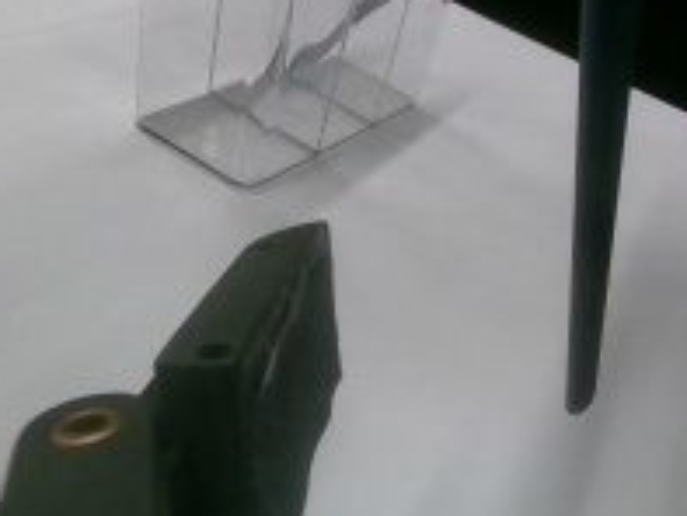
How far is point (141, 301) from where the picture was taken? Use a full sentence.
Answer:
The camera is separated from point (141, 301) by 233 millimeters.
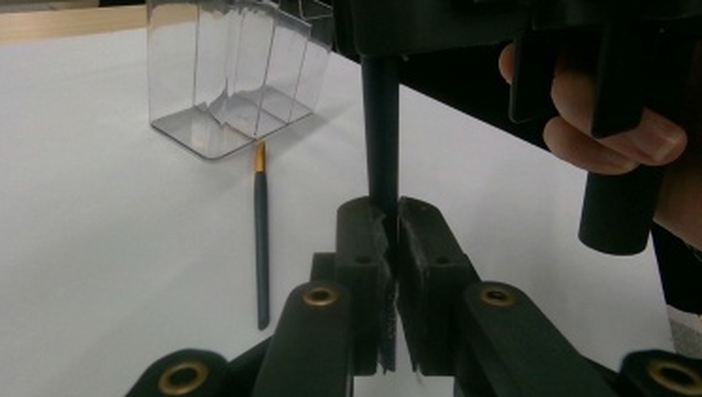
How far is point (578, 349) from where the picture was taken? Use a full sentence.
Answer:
The camera is separated from point (578, 349) by 228 millimeters.
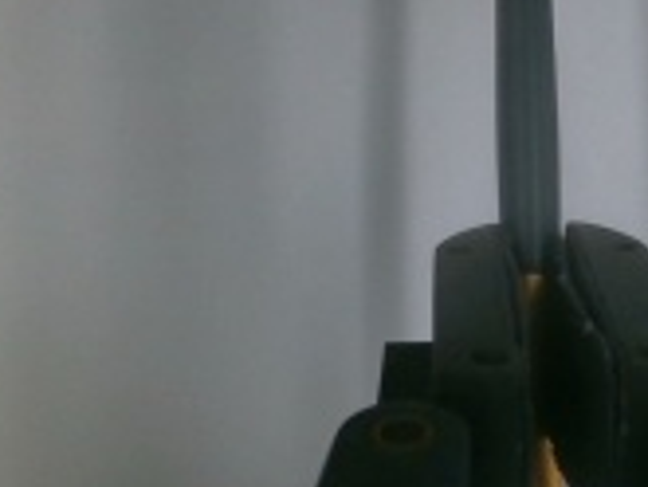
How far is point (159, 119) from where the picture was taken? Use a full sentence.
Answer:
The camera is separated from point (159, 119) by 182 millimeters.
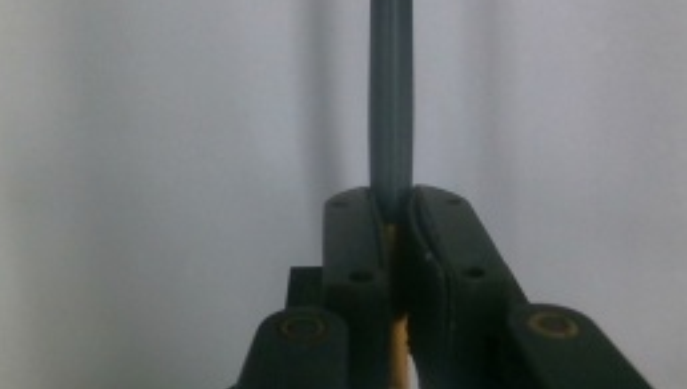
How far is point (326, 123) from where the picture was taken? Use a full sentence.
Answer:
The camera is separated from point (326, 123) by 155 millimeters.
